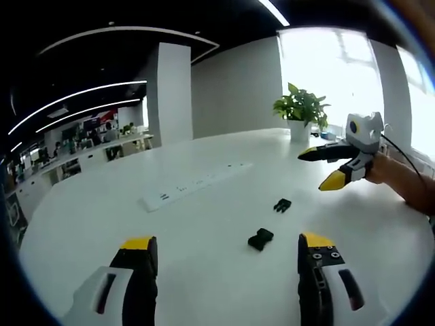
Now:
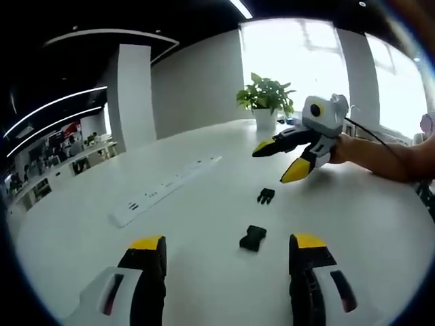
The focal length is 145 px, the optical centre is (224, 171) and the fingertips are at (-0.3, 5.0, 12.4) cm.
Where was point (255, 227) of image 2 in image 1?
[265, 230]
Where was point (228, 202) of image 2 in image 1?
[248, 205]
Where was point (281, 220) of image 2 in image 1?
[291, 228]
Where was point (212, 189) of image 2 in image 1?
[237, 192]
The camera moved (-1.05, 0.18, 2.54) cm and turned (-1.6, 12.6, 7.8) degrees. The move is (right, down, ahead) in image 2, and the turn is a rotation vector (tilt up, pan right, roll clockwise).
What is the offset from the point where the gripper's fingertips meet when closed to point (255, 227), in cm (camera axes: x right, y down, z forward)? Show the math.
Same point in image 1: (265, 230)
Lens distortion: too large to triangulate
Depth by eye ≈ 14.9 cm
Right of the camera ≈ 3.5 cm
Down from the camera ≈ 6.2 cm
Offset = (right, down, depth) - fingertips = (3.5, 6.2, 14.9) - (-0.3, 5.0, 12.4) = (3.8, 1.2, 2.5) cm
Between the fingers? no
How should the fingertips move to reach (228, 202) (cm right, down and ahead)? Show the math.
Same point in image 1: (248, 205)
Lens distortion: small
Without the rotation = (248, 205) rotated by (1.6, -12.6, -7.8) degrees = (220, 199)
Disparity in x = 220 - 228 = -8 px, too small to triangulate
Depth by eye ≈ 20.8 cm
Right of the camera = (x - centre x) × depth / focal length = (228 - 224) × 20.8 / 145 = 0.6 cm
Down from the camera = (y - centre y) × depth / focal length = (202 - 171) × 20.8 / 145 = 4.4 cm
Offset = (right, down, depth) - fingertips = (0.6, 4.4, 20.8) - (-0.3, 5.0, 12.4) = (0.9, -0.6, 8.4) cm
Between the fingers? no
